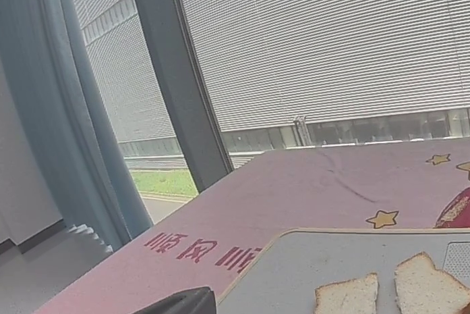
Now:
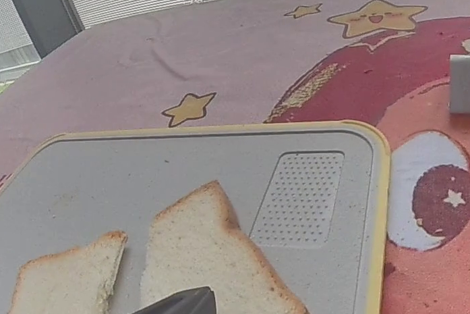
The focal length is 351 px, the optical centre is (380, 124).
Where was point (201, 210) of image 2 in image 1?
[420, 262]
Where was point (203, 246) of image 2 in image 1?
[425, 275]
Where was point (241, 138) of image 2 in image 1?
[424, 235]
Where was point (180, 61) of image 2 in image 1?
[363, 189]
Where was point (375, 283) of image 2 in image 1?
out of view
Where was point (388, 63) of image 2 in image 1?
out of view
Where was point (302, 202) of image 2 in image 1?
[463, 263]
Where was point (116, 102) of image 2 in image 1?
[327, 211]
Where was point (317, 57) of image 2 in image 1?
[456, 192]
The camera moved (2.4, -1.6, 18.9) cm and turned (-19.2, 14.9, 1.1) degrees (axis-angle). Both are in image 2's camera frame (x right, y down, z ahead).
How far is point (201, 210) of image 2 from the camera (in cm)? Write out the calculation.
In image 1: (420, 262)
Lens distortion: too large to triangulate
Depth: about 12.3 cm
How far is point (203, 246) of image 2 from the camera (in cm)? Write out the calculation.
In image 1: (425, 275)
Lens distortion: too large to triangulate
Depth: about 11.0 cm
